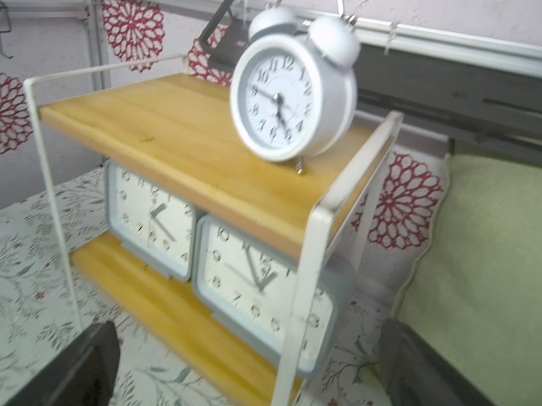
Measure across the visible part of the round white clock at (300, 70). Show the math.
Physical span ≈ 8.4 cm
Edges: (235, 66), (353, 74)
Span in pixels = √((353 - 235)² + (74 - 66)²) = 118 px
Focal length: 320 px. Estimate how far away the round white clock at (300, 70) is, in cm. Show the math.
Depth = focal length · physical span / span in pixels = 320 · 8.4 / 118 = 22.8 cm
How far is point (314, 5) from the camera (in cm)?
51.4
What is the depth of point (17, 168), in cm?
76.7
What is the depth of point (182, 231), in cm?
35.6
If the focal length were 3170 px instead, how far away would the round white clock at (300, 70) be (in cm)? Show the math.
Depth = focal length · physical span / span in pixels = 3170 · 8.4 / 118 = 225.7 cm
